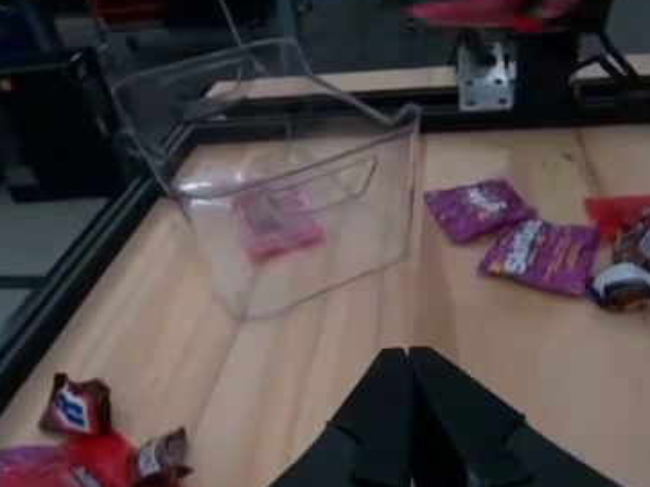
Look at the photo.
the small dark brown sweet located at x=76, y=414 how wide 1.4 inches
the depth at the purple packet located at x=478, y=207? 18.1 inches
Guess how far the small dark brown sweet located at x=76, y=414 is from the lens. 13.0 inches
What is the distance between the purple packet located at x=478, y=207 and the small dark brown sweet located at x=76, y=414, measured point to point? 12.5 inches
